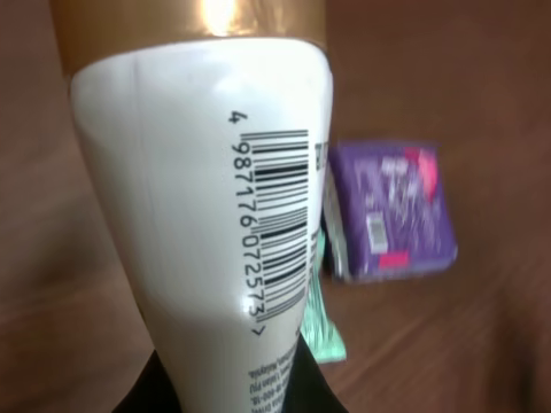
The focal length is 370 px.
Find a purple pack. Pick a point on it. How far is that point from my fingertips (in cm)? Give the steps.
Where the fingertips would meet: at (219, 339), depth: about 9.5 cm
Purple pack: at (401, 242), depth: about 35.1 cm
Ahead = object depth - fingertip depth = 35.1 - 9.5 = 25.6 cm
Right of the fingertips: about 16.9 cm
Down from the fingertips: about 0.0 cm
Total distance = sqrt(ahead^2 + right^2 + down^2) = sqrt(25.6^2 + 16.9^2 + 0.0^2) = 30.7 cm
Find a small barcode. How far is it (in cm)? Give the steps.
Location: (375, 221)
Edges: (374, 214), (380, 252)
Span in the image = sqrt((380 - 374)^2 + (252 - 214)^2) = 38 px
True span: about 3.6 cm
Distance from the camera = focal length * true span / span in the image = 370 * 3.6 / 38 = 35.1 cm
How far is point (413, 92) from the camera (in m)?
0.484
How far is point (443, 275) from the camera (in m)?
0.434
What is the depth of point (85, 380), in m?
0.295
